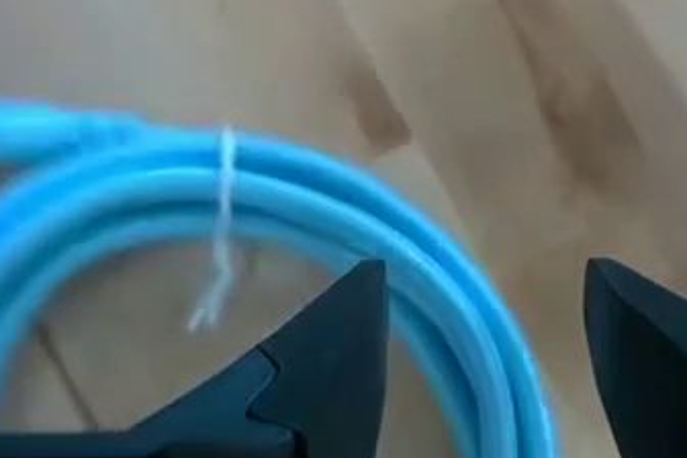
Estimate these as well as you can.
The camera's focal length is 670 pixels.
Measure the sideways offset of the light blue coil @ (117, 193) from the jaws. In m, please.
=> Roughly 0.069 m to the left.
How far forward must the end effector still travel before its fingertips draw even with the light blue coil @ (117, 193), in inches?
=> Around 0.6 in to go.
